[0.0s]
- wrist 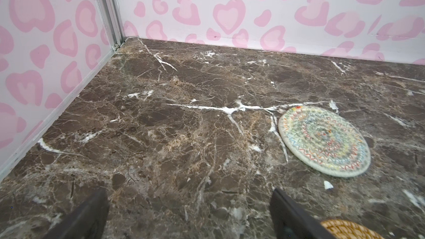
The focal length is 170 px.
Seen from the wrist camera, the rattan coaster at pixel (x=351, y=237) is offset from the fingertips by 0.15 m right.
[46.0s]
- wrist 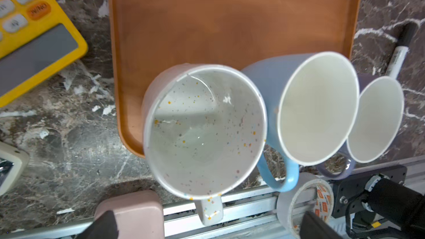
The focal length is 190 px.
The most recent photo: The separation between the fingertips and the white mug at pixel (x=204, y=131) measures 0.12 m.
